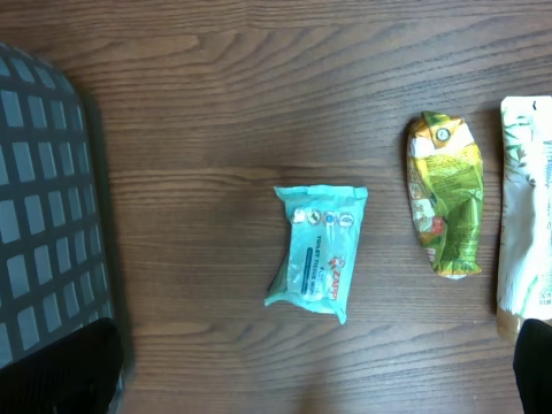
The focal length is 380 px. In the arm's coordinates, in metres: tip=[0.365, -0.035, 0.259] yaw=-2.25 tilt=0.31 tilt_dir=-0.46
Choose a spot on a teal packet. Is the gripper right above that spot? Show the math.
Teal packet: at (324, 207)
Going straight down, the gripper lands at: (330, 204)
Gap right in the picture ≈ -0.004 m
Gap up in the picture ≈ -0.003 m
Picture right, in the arm's axes = (cos(yaw), sin(yaw)) = (cos(-2.25), sin(-2.25)) = (-0.628, -0.778)
Picture up, in the arm's axes = (-sin(yaw), cos(yaw)) = (0.778, -0.628)
Move = gap right × picture right + gap up × picture up = -0.004 × (-0.628, -0.778) + (-0.003) × (0.778, -0.628) = (0.000, 0.005) m
New position = tip + move = (0.365, -0.035) + (0.000, 0.005) = (0.365, -0.030) m
Length of the move = √(0.000² + 0.005²) = 0.005 m
Lined up (within 0.02 m)? 0.005 < 0.02, so yes
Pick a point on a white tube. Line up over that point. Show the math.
White tube: at (529, 293)
Going straight down, the gripper lands at: (330, 204)
Gap right in the picture ≈ 0.168 m
Gap up in the picture ≈ -0.068 m
Picture right, in the arm's axes = (cos(yaw), sin(yaw)) = (cos(-2.25), sin(-2.25)) = (-0.628, -0.778)
Picture up, in the arm's axes = (-sin(yaw), cos(yaw)) = (0.778, -0.628)
Move = gap right × picture right + gap up × picture up = 0.168 × (-0.628, -0.778) + (-0.068) × (0.778, -0.628) = (-0.158, -0.088) m
New position = tip + move = (0.365, -0.035) + (-0.158, -0.088) = (0.207, -0.123) m
Length of the move = √((-0.158)² + (-0.088)²) = 0.181 m
Already lined up (within 0.02 m)? 0.181 ≥ 0.02, so no
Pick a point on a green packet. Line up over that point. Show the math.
Green packet: at (444, 156)
Going straight down, the gripper lands at: (330, 204)
Gap right in the picture ≈ 0.091 m
Gap up in the picture ≈ 0.044 m
Picture right, in the arm's axes = (cos(yaw), sin(yaw)) = (cos(-2.25), sin(-2.25)) = (-0.628, -0.778)
Picture up, in the arm's axes = (-sin(yaw), cos(yaw)) = (0.778, -0.628)
Move = gap right × picture right + gap up × picture up = 0.091 × (-0.628, -0.778) + 0.044 × (0.778, -0.628) = (-0.023, -0.098) m
New position = tip + move = (0.365, -0.035) + (-0.023, -0.098) = (0.342, -0.133) m
Length of the move = √((-0.023)² + (-0.098)²) = 0.101 m
Already lined up (within 0.02 m)? 0.101 ≥ 0.02, so no
